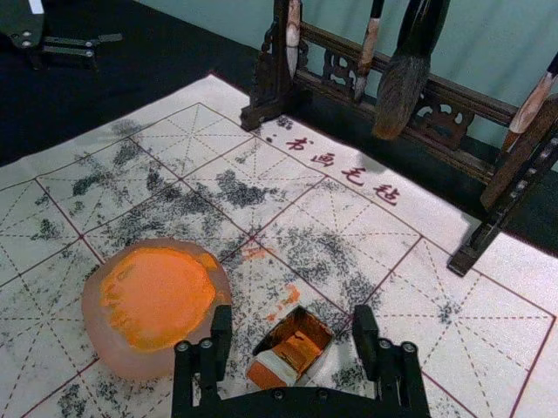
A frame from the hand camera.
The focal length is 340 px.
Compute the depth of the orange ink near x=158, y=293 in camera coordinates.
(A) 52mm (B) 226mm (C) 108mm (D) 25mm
B
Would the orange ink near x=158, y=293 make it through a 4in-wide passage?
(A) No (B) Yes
B
